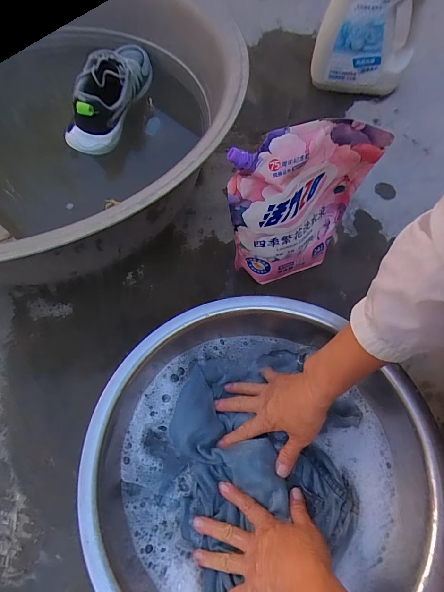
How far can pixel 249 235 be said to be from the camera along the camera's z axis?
0.512m

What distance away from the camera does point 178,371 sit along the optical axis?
46.3 centimetres

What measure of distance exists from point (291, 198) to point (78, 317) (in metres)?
0.400

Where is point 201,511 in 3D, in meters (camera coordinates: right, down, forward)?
(-0.025, 0.258, 0.413)

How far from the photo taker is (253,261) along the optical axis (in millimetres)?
569

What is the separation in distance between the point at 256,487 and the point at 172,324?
0.714 ft

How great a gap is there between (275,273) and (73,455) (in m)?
0.421

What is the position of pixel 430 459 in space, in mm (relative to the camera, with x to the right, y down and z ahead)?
(224, 176, 371)

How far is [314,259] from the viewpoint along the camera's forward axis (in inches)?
24.14

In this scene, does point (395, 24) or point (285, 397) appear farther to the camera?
point (395, 24)

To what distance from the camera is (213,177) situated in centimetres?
72.9

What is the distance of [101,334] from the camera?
22.53 inches

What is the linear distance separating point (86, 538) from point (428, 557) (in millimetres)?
338

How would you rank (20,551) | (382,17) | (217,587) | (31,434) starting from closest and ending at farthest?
(217,587) < (20,551) < (31,434) < (382,17)

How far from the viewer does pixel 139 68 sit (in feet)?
2.291

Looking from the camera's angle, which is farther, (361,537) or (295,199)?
(295,199)

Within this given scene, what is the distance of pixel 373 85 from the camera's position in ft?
2.729

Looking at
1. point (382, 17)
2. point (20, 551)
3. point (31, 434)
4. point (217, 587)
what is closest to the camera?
point (217, 587)

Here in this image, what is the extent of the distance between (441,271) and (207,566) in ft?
1.265

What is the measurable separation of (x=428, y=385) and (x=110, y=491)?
18.84 inches

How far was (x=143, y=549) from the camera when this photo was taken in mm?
381

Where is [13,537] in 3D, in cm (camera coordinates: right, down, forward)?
(-27.1, 31.5, 44.9)

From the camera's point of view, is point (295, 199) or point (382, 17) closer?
point (295, 199)
